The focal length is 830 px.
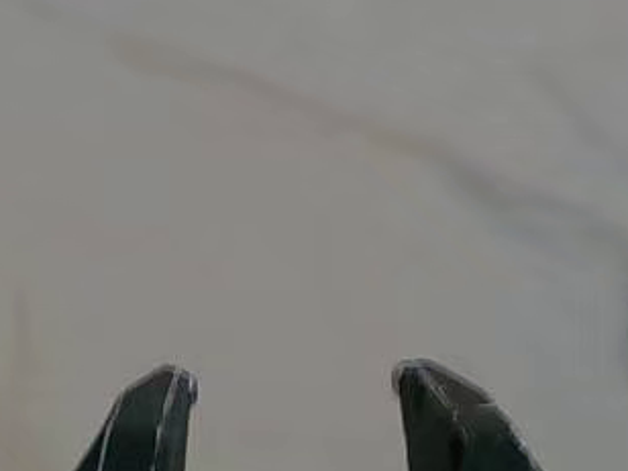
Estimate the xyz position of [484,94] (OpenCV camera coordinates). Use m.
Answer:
(0.082, -0.068, 0.414)

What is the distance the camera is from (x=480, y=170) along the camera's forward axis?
0.37 meters

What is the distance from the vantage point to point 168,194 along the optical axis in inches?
13.02

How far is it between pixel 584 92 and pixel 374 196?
14.6 cm

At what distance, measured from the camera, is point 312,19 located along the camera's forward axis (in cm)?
44.4

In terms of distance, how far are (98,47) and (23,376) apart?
19.3cm

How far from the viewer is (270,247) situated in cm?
31.8

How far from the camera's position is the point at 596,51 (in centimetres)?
46.0

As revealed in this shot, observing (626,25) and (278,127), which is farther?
(626,25)

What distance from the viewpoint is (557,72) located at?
0.44 m

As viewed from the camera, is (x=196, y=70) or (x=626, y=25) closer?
(x=196, y=70)

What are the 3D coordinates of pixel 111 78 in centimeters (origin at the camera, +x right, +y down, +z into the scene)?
(-9.4, -7.2, 38.2)

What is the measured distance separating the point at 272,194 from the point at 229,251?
0.124 ft

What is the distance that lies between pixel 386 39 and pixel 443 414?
1.204 feet

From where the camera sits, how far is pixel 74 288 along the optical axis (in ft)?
0.95

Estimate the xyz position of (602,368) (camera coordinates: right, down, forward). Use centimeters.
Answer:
(10.1, 4.7, 30.3)

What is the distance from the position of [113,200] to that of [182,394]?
236 mm

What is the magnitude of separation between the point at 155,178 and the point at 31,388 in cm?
10.9

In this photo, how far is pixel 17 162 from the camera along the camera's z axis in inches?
13.10

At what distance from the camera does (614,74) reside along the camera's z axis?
44.5 cm
